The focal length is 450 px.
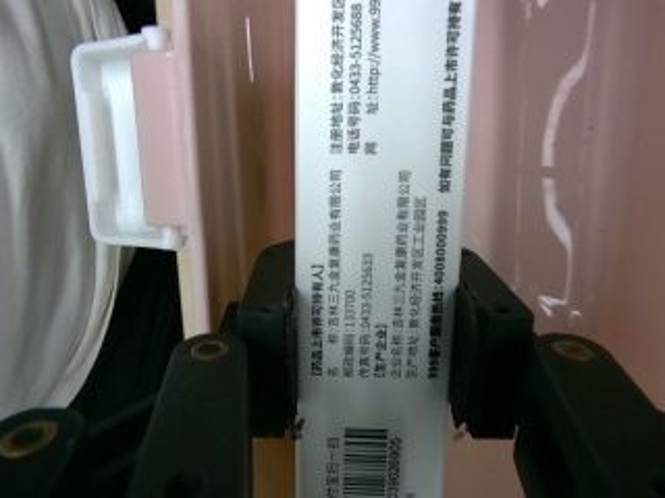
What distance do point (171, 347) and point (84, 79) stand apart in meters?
0.238

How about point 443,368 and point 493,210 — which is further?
point 493,210

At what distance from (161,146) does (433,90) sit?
0.160ft

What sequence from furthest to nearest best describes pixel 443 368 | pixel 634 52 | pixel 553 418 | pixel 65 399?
1. pixel 65 399
2. pixel 634 52
3. pixel 443 368
4. pixel 553 418

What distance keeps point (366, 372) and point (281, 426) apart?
1.8 cm

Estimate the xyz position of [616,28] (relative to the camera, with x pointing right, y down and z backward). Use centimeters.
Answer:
(11.8, -9.2, -18.9)

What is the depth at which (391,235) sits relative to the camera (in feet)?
0.249

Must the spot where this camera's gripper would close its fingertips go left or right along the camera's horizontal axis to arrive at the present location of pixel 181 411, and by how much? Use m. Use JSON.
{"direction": "left", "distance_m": 0.025}

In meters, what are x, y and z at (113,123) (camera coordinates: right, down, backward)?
(-0.051, -0.029, -0.104)

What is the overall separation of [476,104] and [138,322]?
242mm

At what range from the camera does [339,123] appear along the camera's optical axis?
7.3 centimetres

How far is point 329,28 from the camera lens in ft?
0.231

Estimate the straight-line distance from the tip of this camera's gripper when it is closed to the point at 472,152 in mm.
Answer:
118

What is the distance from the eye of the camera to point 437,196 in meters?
0.074

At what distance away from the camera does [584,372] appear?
0.210 feet

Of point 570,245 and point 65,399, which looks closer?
point 570,245

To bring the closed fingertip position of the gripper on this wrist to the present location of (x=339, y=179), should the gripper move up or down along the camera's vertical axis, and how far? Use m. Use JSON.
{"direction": "up", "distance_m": 0.018}

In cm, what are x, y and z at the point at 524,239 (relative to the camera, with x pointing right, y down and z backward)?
(8.9, -0.4, -21.0)

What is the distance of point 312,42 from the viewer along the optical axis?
0.232 feet

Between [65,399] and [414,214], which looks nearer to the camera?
[414,214]

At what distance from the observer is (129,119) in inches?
4.04

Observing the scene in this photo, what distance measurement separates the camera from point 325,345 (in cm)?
8.1

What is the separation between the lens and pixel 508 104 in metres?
0.199

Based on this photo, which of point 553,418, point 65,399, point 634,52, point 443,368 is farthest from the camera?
point 65,399

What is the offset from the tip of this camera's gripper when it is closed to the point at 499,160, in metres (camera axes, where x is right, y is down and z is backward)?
(0.069, -0.046, -0.092)

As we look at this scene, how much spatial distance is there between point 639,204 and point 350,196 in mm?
169

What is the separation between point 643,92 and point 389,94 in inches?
6.63
